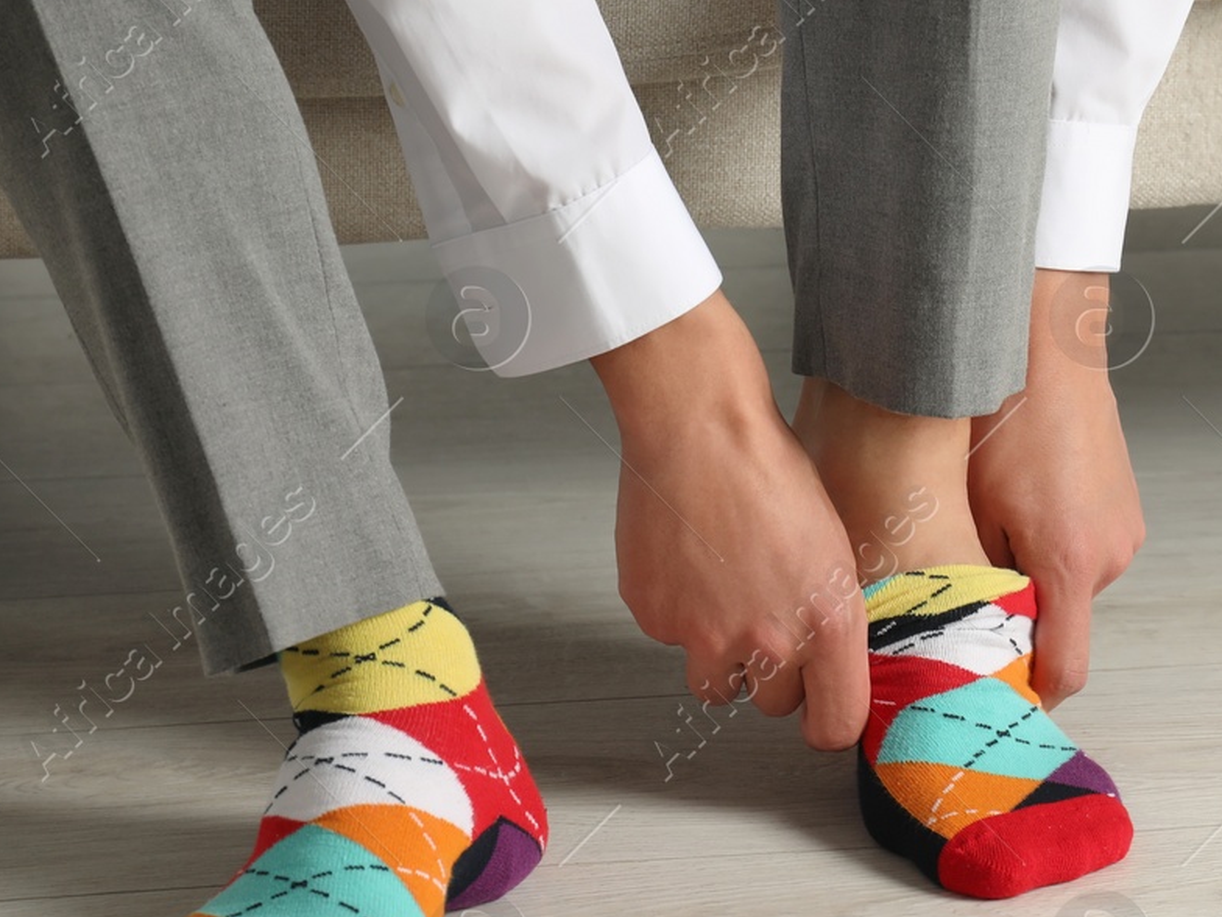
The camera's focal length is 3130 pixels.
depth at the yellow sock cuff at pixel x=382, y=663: 1.219 m
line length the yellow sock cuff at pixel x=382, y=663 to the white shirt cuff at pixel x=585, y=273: 0.175 m
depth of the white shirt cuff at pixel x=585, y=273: 1.246 m
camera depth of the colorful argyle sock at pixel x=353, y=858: 1.173 m
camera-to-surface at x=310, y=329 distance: 1.173 m
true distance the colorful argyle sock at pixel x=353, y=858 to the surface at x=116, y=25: 0.317 m
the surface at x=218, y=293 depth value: 1.147 m
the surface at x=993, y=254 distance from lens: 1.245 m
